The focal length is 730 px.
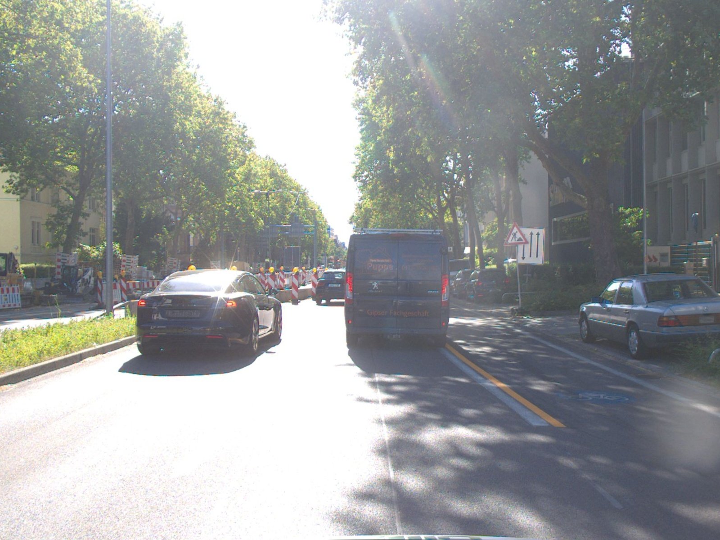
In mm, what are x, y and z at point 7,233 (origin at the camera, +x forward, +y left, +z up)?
(60581, 28866, 2836)

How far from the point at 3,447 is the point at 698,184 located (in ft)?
117

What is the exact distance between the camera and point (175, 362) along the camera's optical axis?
11.9 meters

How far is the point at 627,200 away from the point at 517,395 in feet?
115

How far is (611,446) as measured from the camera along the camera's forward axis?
254 inches

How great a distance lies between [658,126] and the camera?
133 ft

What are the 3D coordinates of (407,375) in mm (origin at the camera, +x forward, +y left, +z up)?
(10644, -696, -1470)

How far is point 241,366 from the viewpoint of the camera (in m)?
11.5

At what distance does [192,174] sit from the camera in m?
60.8

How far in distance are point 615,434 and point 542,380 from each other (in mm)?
3352

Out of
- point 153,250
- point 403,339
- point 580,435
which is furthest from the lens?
point 153,250

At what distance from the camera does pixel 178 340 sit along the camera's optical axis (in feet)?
37.2

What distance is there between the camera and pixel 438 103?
2145cm

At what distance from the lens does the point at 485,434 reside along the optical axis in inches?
271

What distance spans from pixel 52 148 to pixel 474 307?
34616mm

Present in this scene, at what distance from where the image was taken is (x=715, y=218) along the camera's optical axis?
33537 mm

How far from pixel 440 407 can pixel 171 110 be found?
41990 millimetres

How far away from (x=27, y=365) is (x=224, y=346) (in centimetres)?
279

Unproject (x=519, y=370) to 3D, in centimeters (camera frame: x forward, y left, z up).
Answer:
(1135, -251, -151)

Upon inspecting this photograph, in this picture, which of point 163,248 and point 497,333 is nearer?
point 497,333

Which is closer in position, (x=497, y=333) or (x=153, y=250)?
(x=497, y=333)

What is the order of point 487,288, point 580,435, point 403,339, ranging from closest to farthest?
point 580,435 → point 403,339 → point 487,288

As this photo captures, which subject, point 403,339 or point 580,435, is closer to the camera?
point 580,435
